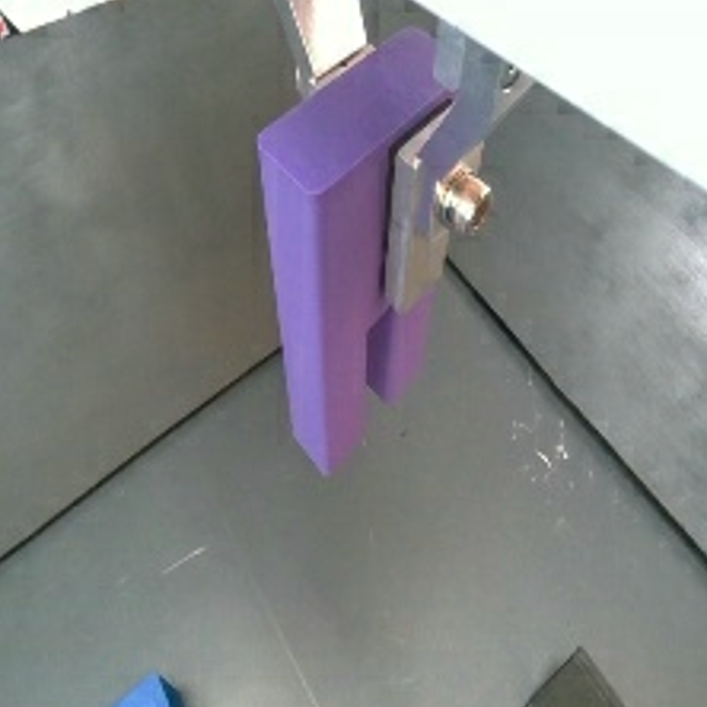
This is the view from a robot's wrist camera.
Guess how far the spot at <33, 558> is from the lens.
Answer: 32 cm
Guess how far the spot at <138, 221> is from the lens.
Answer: 33 cm
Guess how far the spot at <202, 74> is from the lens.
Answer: 34 cm
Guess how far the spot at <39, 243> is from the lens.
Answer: 30 cm
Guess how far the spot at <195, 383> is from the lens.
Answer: 36 cm
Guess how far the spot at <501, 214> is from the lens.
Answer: 42 cm
